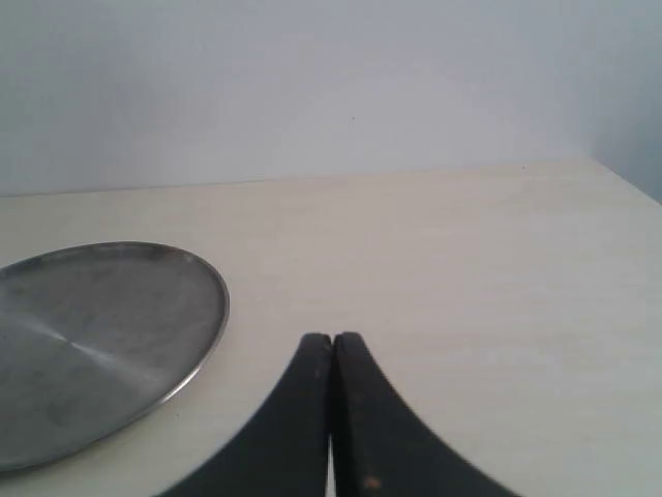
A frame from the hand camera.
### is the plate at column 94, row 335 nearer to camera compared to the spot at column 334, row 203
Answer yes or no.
Yes.

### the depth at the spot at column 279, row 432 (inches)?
Approximately 3.0 in.

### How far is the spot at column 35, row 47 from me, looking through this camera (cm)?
Approximately 63.9 cm.

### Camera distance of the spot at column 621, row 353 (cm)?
Approximately 41.0 cm.

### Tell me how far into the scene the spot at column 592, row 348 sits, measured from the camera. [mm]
Approximately 417 mm.

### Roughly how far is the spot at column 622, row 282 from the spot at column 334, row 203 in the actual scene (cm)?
Approximately 33.0 cm.

